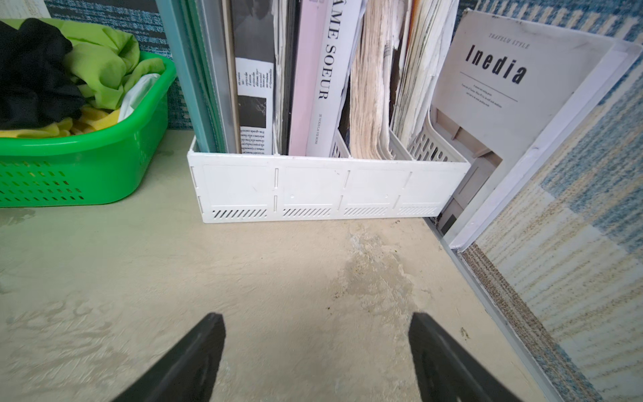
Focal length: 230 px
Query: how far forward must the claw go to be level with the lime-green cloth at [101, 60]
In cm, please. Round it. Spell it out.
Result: Twenty-one centimetres.
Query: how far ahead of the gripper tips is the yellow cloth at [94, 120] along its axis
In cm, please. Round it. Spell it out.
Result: Eighteen centimetres.
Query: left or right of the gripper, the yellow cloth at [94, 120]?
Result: Left.
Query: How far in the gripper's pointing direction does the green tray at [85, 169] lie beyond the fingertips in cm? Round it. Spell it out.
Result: Fourteen centimetres.
